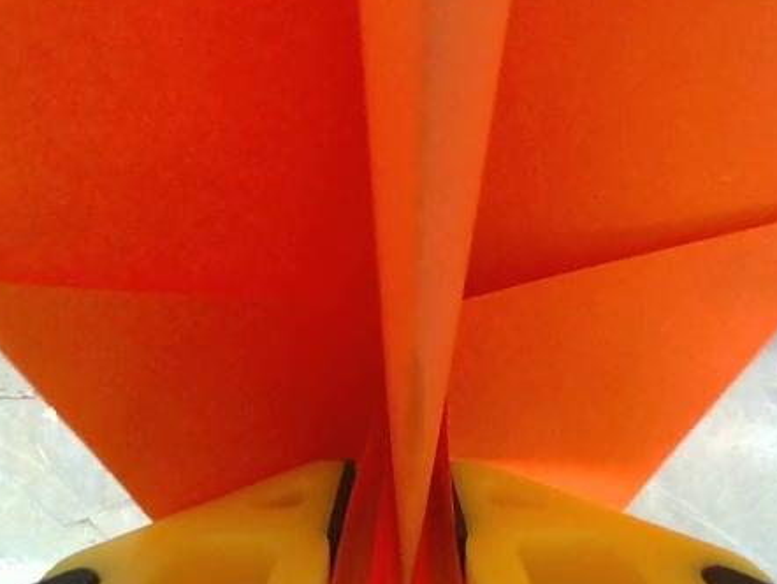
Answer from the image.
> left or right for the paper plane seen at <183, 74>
left
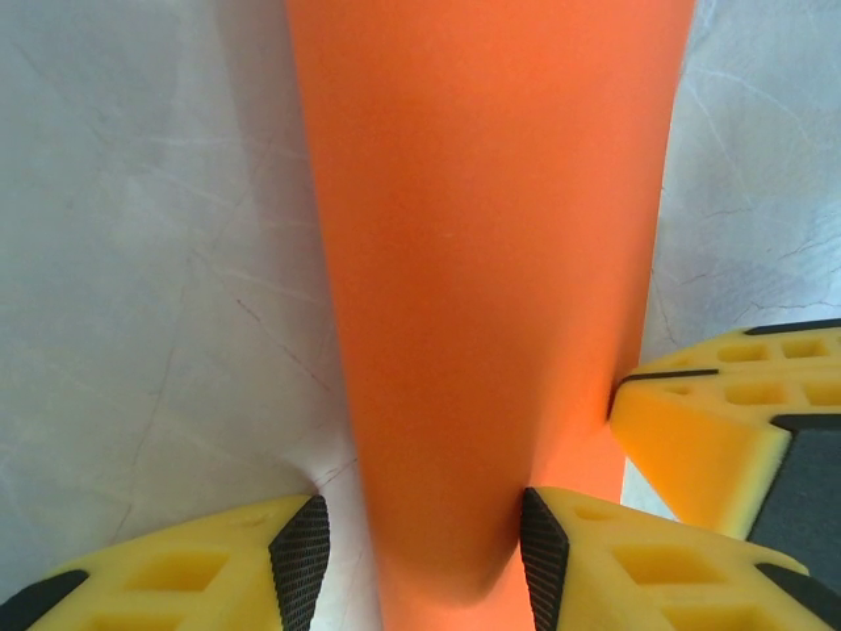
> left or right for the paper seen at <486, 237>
right
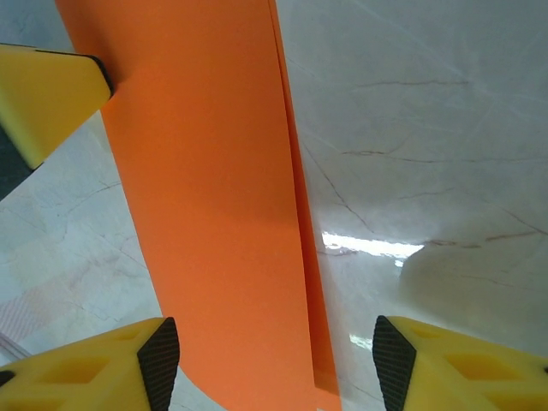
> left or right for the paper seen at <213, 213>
left
